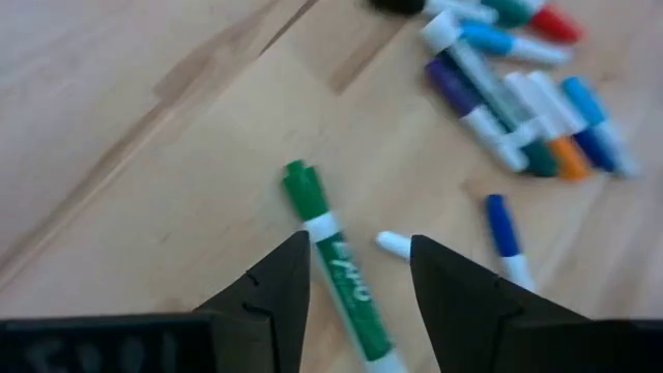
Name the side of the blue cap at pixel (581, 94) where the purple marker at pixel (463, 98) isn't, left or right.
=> Right.
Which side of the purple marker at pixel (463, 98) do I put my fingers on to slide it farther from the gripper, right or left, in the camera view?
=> Left.
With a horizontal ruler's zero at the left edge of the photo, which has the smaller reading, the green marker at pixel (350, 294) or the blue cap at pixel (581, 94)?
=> The green marker.
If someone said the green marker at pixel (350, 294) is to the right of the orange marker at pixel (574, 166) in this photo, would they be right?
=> No.
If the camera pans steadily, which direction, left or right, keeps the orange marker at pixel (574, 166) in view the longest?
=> Right.
